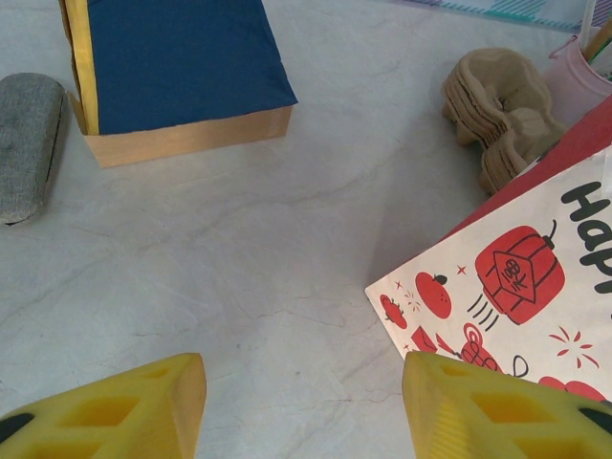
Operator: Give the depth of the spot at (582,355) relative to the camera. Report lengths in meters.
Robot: Roughly 0.179 meters.
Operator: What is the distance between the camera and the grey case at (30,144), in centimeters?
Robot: About 34.5 centimeters from the camera.
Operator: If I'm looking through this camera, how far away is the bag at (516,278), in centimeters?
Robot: It's 20.4 centimeters away.
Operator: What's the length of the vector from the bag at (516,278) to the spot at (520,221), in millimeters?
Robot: Close to 33 millimeters.
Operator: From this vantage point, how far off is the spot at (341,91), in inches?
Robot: Maybe 19.2 inches.
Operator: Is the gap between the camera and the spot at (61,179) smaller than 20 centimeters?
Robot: No.
